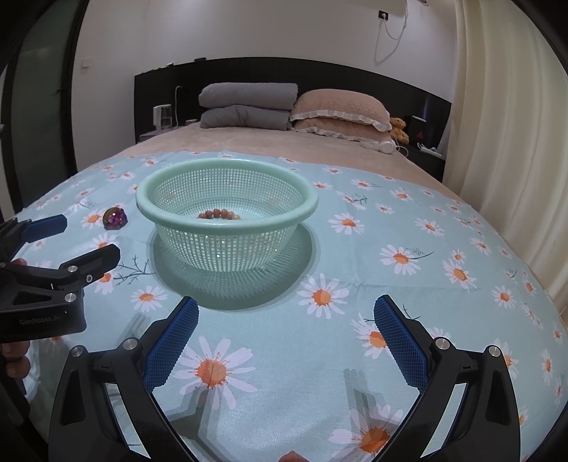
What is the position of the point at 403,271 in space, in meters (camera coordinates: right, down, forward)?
(0.152, 0.044, 0.245)

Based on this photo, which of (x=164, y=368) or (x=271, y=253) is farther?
(x=271, y=253)

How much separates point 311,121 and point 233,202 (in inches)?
46.03

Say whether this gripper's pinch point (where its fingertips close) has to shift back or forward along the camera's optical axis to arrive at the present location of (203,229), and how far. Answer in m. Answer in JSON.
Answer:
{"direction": "forward", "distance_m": 0.025}

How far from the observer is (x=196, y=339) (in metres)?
0.158

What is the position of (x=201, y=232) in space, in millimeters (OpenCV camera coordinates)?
(-61, -3, 155)

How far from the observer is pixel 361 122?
1179 mm

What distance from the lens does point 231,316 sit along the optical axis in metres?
0.186

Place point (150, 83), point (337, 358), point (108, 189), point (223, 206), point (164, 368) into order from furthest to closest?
1. point (150, 83)
2. point (108, 189)
3. point (223, 206)
4. point (337, 358)
5. point (164, 368)

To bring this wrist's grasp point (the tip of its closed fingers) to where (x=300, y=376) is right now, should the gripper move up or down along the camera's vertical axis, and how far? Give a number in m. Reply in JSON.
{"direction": "down", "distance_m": 0.069}

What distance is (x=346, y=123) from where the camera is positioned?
4.010 ft

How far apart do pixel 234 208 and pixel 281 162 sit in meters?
0.292

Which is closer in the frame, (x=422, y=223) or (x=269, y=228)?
(x=269, y=228)

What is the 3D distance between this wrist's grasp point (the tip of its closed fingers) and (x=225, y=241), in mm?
72

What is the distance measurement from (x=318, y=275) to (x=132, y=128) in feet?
7.964

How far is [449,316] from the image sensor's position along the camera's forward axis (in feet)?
0.610

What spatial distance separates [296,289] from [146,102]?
7.596 ft

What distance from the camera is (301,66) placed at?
4.318ft

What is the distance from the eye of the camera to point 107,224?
0.257 metres

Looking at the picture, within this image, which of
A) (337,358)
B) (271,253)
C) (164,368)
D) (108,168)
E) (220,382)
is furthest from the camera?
(108,168)

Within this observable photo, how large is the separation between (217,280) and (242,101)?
1.315m

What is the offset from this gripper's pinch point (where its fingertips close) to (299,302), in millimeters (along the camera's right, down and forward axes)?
(14, 28, 78)

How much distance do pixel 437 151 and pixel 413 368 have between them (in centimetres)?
200.8

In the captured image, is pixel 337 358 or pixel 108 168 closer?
pixel 337 358

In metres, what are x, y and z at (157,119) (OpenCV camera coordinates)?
(-1.011, -0.939, 1.352)

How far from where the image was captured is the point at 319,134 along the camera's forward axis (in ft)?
4.168

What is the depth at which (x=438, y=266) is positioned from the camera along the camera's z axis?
25.3 centimetres
